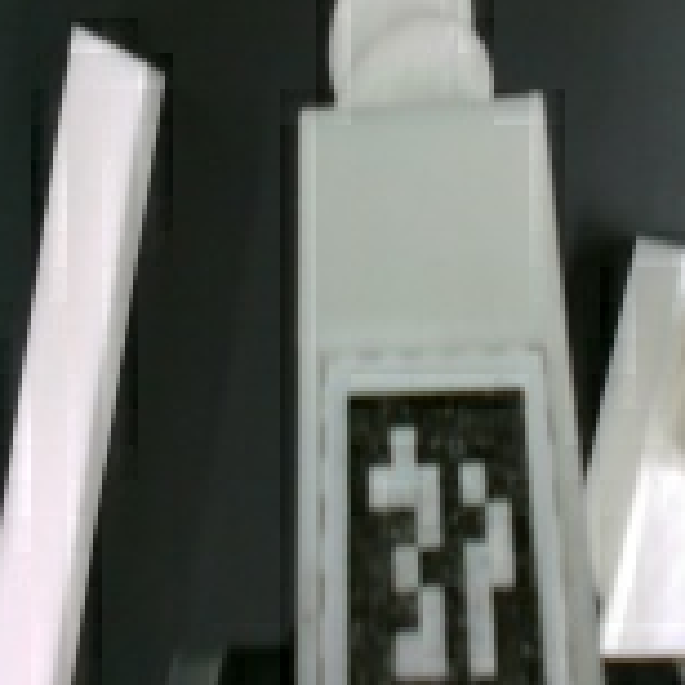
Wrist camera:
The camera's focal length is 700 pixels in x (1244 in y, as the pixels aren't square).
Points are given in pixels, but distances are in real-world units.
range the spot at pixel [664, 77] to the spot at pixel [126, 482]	20.3cm
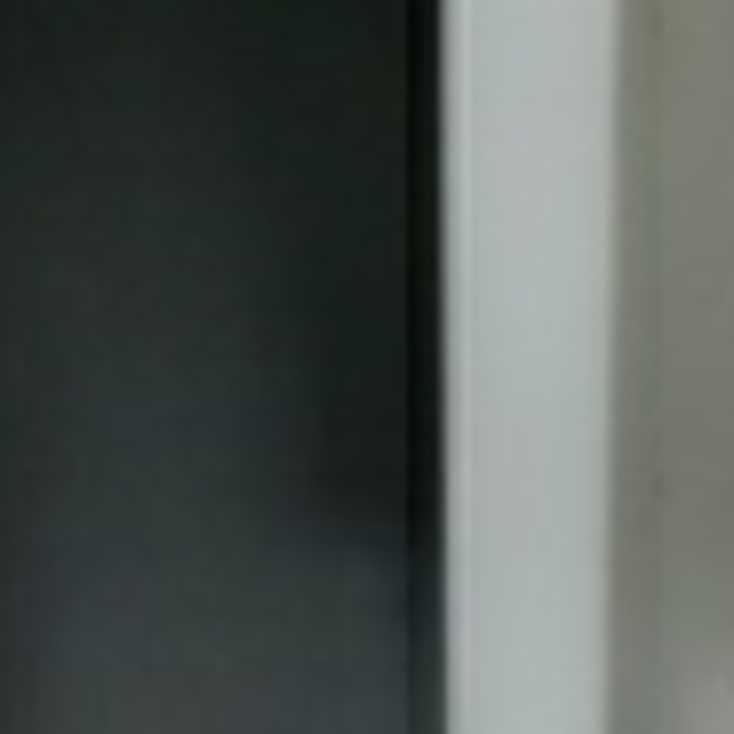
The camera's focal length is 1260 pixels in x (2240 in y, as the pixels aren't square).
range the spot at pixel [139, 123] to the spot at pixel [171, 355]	1.1cm
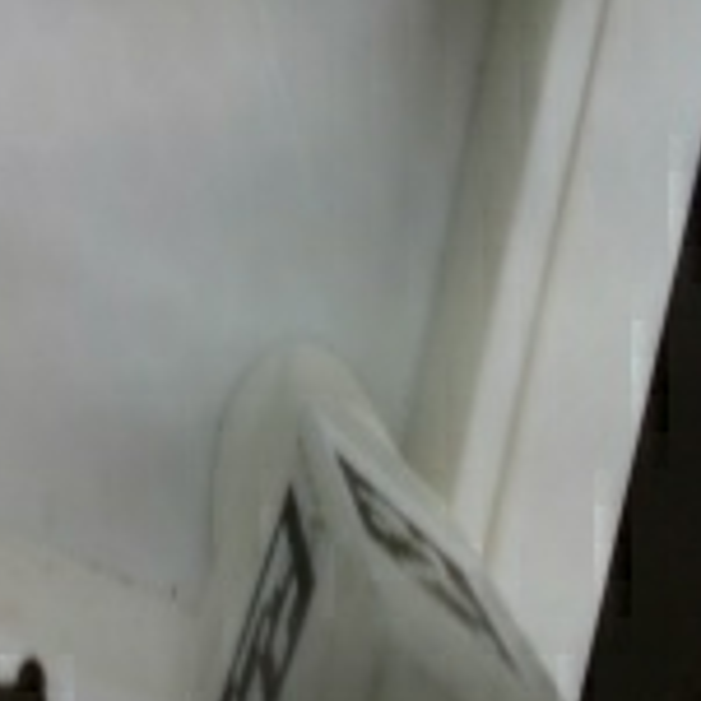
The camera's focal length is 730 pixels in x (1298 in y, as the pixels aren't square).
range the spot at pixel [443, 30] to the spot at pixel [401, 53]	0.8cm
